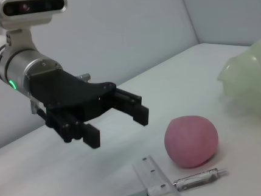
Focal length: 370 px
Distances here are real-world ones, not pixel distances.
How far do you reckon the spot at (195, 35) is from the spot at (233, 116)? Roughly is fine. 19 in
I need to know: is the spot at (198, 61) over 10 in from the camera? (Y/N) Y
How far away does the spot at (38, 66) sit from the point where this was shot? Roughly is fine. 17 in
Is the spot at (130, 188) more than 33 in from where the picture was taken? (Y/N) N
